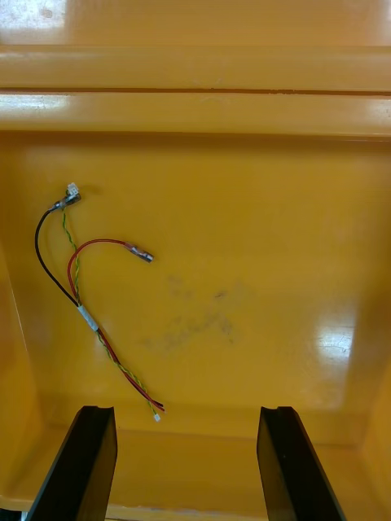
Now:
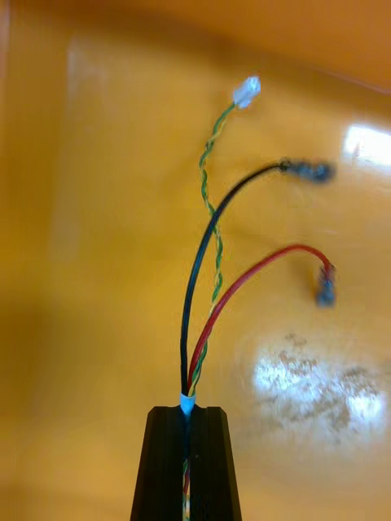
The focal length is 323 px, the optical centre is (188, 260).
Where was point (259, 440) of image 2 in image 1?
[182, 346]
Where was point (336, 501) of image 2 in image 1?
[250, 381]
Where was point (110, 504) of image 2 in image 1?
[113, 401]
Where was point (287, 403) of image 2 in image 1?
[188, 320]
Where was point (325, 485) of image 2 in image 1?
[237, 371]
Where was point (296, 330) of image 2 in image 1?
[174, 276]
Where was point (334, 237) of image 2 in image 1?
[170, 220]
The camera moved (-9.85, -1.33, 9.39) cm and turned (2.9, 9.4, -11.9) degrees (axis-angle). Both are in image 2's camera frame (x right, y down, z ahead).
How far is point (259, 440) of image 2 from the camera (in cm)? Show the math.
Same point in image 1: (182, 346)
Lens distortion: small
Corrected for the turn = (182, 346) rotated by (-2.9, -9.4, 11.9) degrees = (108, 357)
Disparity in x = 108 - 259 = -151 px
Pixels from centre = 108 - 188 = -80 px
Depth = (focal length * move right - pixels from centre * move ahead) / disparity = (323 * (-9.85) - (-80) * 9.39) / (-151) = (-3181.55 - (-751.2)) / (-151) = -2430.35 / (-151) = 16.1 cm
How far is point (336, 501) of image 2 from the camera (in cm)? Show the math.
Same point in image 1: (250, 381)
Lens distortion: too large to triangulate
Estimated depth: about 17.7 cm
